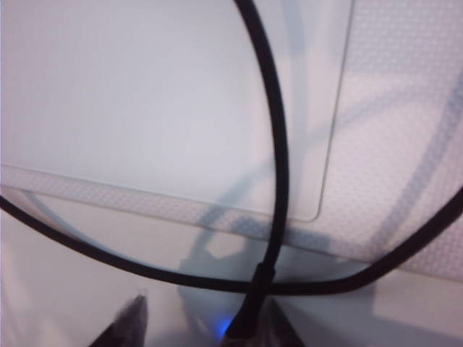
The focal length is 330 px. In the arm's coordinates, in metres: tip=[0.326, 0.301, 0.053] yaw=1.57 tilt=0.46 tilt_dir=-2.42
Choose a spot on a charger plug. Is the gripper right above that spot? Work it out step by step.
Charger plug: pixel (249, 314)
Spot straight below the gripper: (219, 280)
Gap right in the image: about 0.013 m
Gap up in the image: about -0.004 m
Image right, in the arm's axes = (cos(yaw), sin(yaw)) = (cos(1.57), sin(1.57)) = (0.001, 1.000)
Image up, in the arm's axes = (-sin(yaw), cos(yaw)) = (-1.000, 0.001)
Move = gap right * image right + gap up * image up = 0.013 * (0.001, 1.000) + (-0.004) * (-1.000, 0.001) = (0.004, 0.013) m
New position = tip + move = (0.326, 0.301) + (0.004, 0.013) = (0.330, 0.314) m
Length of the move = sqrt(0.004^2 + 0.013^2) = 0.014 m
Lined up (within 0.02 m)? 0.014 < 0.02, so yes
